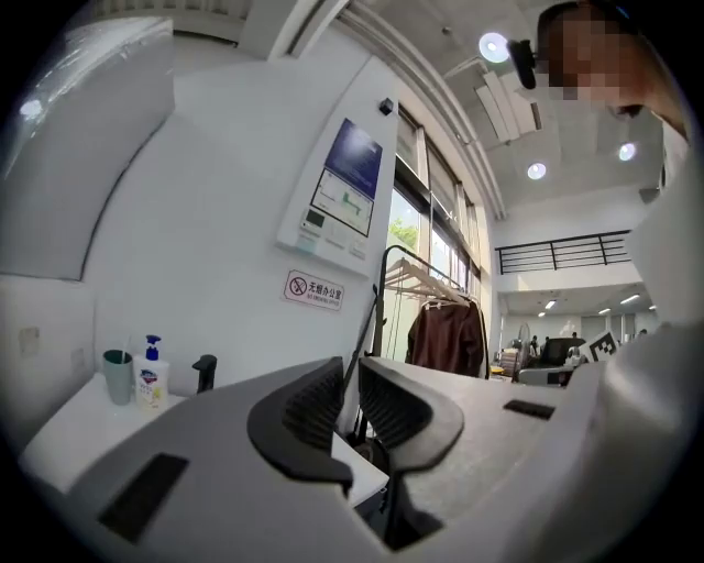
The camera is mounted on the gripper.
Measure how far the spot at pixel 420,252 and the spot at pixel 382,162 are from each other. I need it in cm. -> 116.3
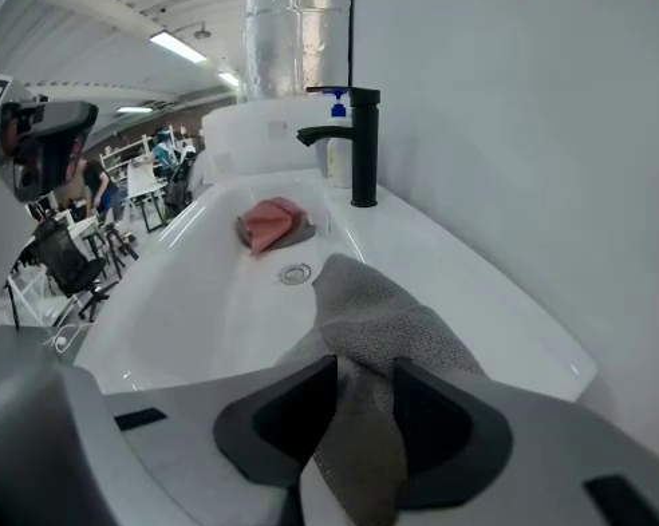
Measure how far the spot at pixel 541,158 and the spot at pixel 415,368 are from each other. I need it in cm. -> 19.1
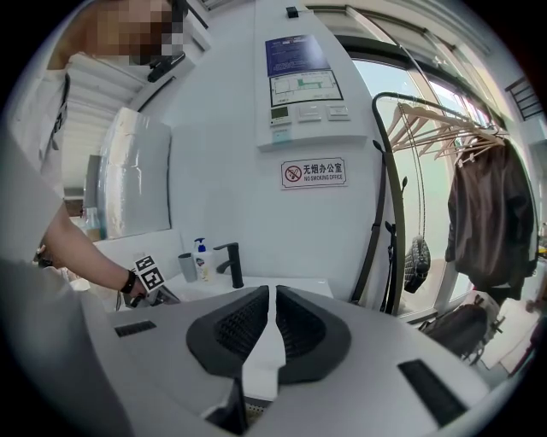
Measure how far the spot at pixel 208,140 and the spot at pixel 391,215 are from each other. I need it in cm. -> 88.6
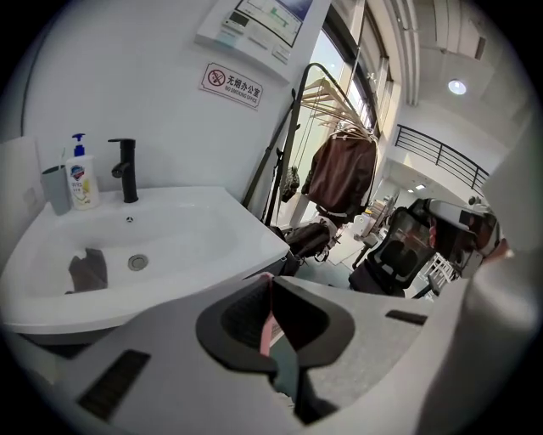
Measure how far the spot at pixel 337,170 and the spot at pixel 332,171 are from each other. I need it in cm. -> 5.2
